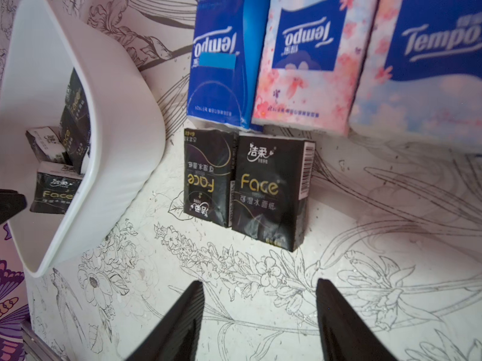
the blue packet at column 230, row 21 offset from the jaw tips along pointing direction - 79 millimetres
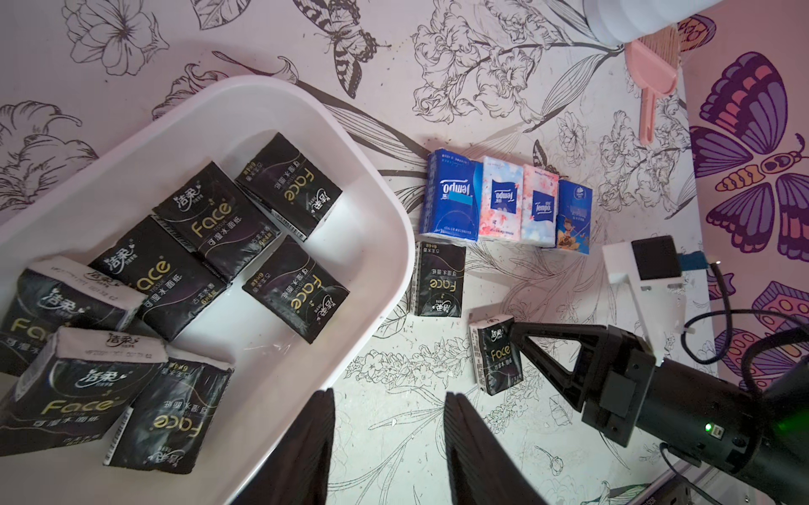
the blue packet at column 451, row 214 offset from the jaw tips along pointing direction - 174 millimetres
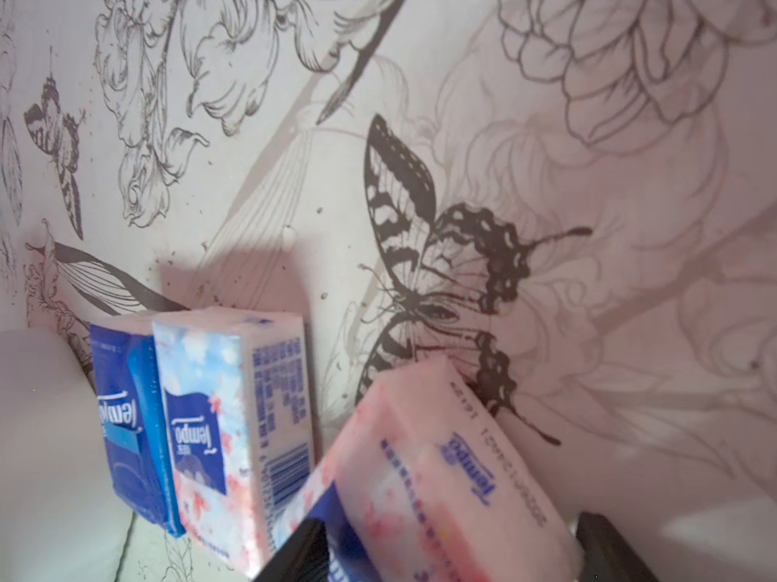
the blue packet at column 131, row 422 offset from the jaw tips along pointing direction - 62 millimetres
